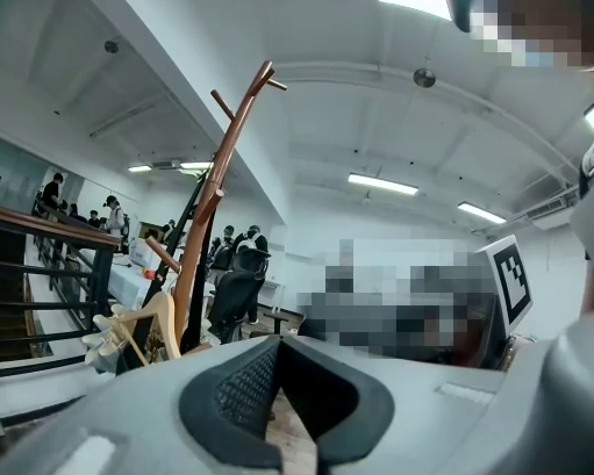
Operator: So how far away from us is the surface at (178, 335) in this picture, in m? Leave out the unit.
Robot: 0.280
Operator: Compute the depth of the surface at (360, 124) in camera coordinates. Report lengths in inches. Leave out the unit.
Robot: 96.0
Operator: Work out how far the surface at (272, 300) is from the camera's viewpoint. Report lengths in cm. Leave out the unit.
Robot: 379.7
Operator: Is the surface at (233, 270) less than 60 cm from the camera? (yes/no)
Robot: no
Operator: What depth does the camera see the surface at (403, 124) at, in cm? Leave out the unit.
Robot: 218.9
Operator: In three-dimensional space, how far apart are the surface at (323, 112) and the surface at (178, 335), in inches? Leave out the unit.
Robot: 118.6
